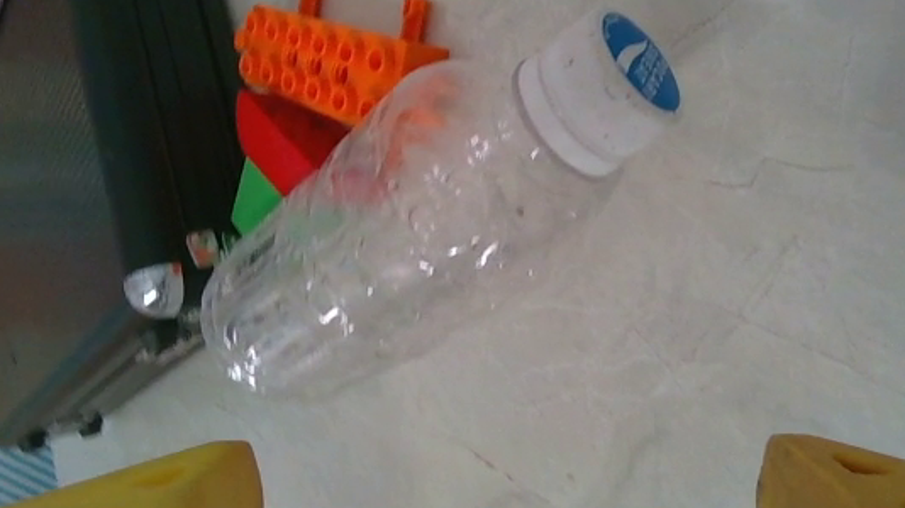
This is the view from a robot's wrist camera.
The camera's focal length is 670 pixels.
Answer true or false: the bottle at pixel [427, 217] is to the left of the white cap at pixel [600, 87].
true
If the image's left-right axis were kept as is, which side of the white cap at pixel [600, 87] would the bottle at pixel [427, 217] be on: left or right?
left
